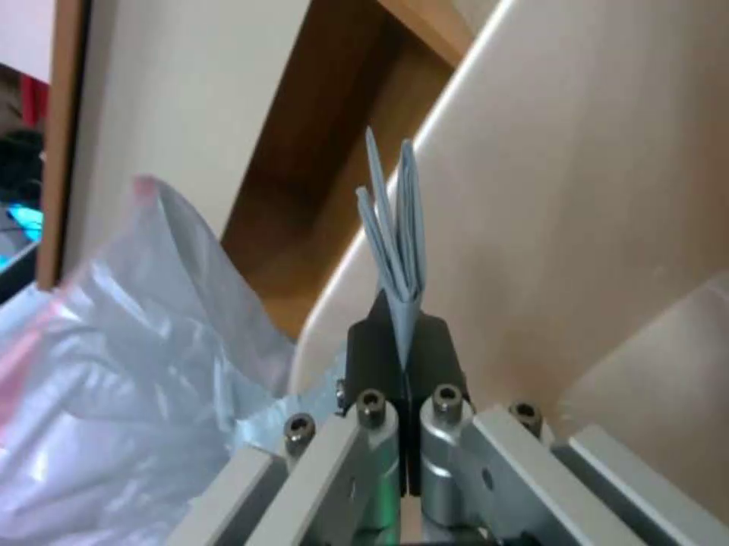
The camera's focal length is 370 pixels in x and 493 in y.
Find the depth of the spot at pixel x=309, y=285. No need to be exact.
Close to 0.67 m.

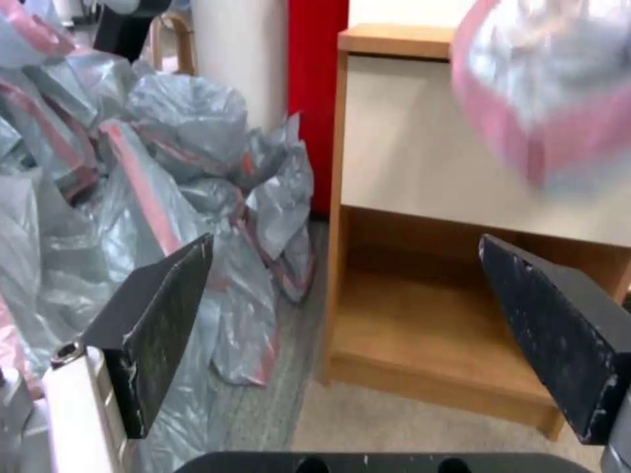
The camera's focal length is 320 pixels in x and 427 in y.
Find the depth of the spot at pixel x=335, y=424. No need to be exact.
Close to 0.54 m.

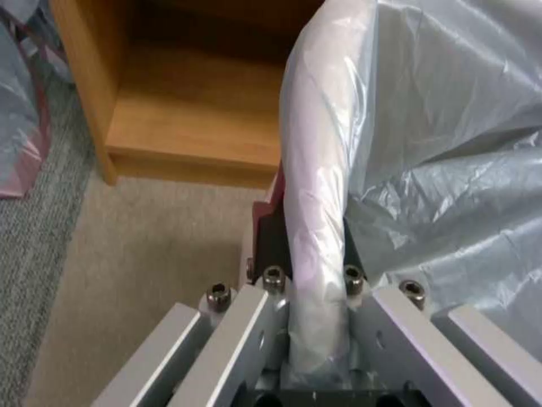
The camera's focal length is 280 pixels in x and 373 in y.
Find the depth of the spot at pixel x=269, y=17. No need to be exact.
Close to 0.60 m.

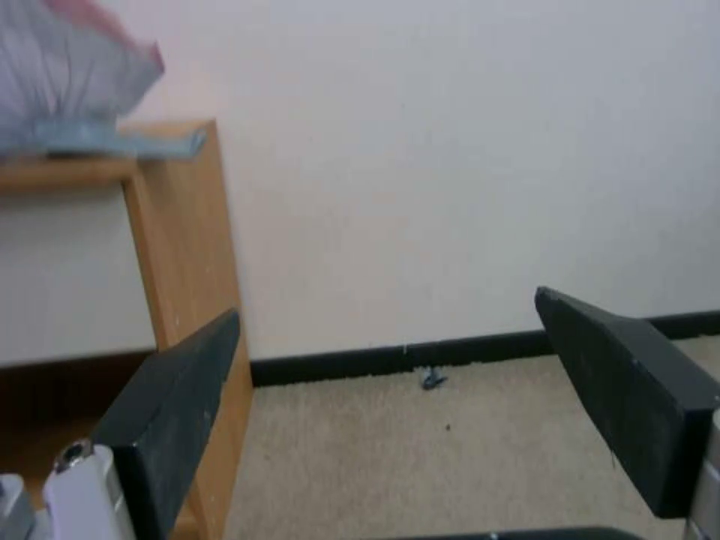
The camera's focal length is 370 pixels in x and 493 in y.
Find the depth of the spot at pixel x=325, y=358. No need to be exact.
Close to 0.88 m.

